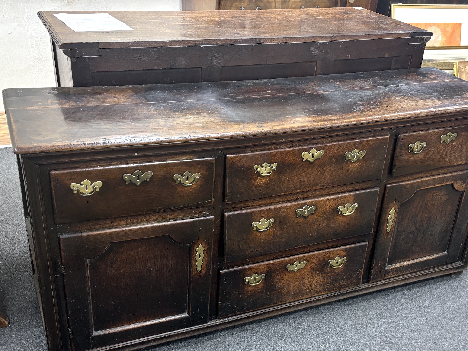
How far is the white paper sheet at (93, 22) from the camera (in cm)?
202.0
